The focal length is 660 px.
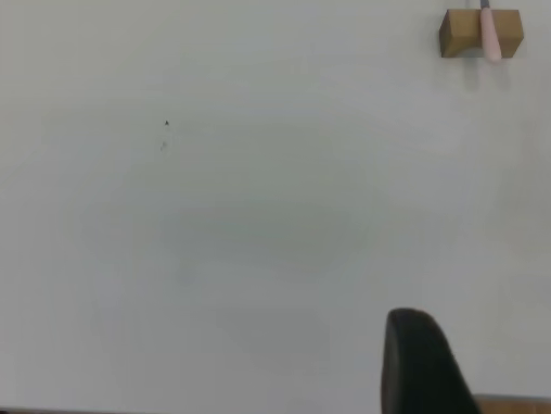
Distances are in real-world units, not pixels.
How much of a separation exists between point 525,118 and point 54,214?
15.16 inches

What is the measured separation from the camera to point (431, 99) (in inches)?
22.10

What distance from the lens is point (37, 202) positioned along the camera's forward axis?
51.2 centimetres

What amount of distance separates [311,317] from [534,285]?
164mm

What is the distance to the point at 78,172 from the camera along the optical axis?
1.721ft

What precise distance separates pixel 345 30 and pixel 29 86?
0.907 ft

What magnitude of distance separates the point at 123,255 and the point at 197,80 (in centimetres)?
16.8

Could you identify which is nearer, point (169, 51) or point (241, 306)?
point (241, 306)

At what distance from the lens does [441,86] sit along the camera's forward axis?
568mm

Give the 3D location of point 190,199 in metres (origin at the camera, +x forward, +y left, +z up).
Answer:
(0.516, 0.067, 0.006)

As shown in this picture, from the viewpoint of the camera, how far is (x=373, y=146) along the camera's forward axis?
54.1 cm

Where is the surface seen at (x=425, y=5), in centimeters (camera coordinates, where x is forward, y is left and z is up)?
(60.5, -13.5, 18.1)

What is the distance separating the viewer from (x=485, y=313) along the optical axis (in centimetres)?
48.2

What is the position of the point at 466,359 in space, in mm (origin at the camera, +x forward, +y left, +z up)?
(468, -132, -105)

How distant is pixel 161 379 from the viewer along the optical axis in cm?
45.6

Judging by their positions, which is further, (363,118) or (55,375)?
(363,118)

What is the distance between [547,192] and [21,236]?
0.405 meters

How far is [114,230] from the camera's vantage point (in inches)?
19.81

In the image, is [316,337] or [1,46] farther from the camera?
[1,46]

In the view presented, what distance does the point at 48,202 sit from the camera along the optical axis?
0.512 metres

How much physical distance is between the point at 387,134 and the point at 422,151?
0.031 m
